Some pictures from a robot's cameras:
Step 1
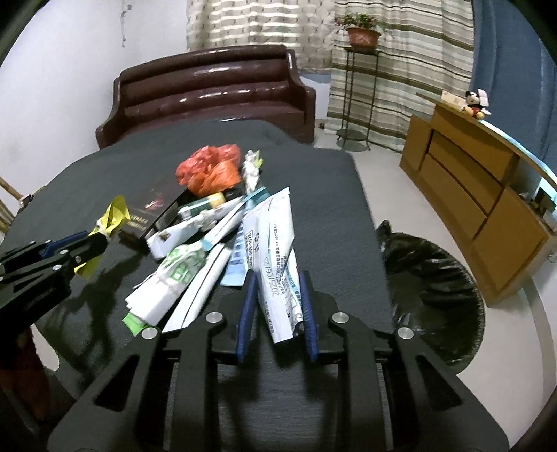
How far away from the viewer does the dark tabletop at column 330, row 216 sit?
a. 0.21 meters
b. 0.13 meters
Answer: a.
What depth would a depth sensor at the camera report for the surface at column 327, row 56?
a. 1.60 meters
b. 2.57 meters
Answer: a.
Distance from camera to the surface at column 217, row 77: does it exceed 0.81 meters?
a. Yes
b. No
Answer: a.
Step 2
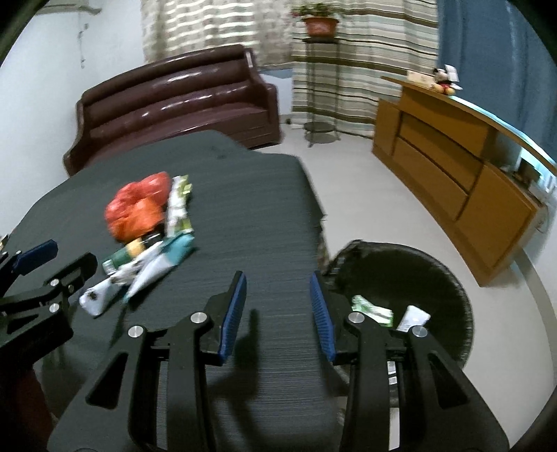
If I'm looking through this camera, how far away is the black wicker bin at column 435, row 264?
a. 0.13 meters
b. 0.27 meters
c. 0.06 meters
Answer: b.
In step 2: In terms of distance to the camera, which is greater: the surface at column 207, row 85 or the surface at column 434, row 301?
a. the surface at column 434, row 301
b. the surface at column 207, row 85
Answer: b.
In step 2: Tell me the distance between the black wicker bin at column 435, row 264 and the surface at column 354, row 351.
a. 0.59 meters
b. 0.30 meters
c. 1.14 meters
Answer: b.
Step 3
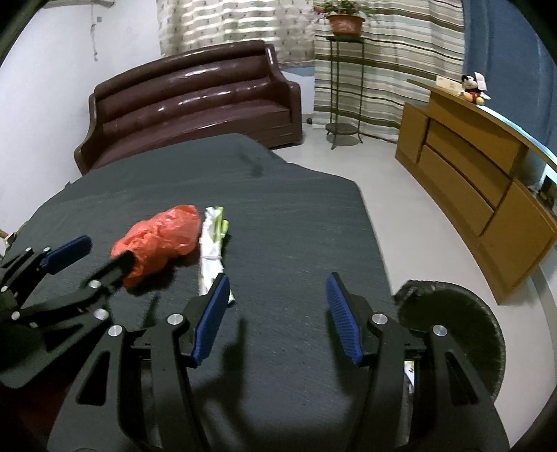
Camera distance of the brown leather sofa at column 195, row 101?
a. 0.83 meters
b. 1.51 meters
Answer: b.
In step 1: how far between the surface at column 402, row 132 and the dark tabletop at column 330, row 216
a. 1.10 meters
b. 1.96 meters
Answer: b.
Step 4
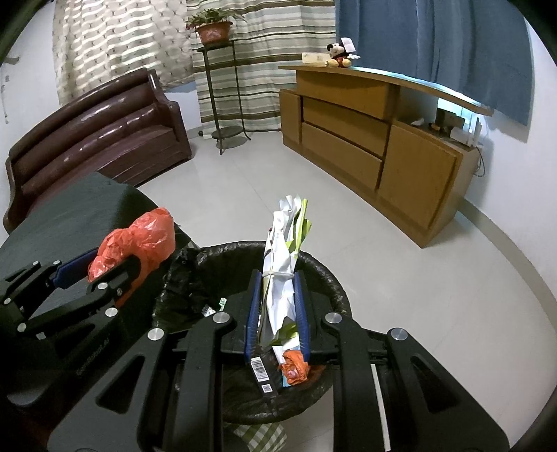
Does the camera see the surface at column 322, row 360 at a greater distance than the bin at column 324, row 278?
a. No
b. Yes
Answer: a.
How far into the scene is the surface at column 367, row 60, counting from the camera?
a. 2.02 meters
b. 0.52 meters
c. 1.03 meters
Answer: c.
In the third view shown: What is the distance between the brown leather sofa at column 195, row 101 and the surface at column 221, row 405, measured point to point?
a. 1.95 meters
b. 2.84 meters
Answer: a.
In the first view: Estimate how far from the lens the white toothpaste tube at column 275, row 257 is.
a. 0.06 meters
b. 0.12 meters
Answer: b.
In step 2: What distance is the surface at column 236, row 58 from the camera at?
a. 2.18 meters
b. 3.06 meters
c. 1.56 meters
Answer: c.
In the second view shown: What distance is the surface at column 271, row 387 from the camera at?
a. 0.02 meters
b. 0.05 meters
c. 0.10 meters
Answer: c.
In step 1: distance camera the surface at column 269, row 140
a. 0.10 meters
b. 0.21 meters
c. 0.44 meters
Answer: c.
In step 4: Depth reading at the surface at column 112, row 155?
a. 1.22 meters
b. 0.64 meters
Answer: a.
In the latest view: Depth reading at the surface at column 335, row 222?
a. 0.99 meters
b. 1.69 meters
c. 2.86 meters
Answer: a.
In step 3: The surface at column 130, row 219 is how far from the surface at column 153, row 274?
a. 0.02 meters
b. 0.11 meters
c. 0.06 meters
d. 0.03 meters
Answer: b.
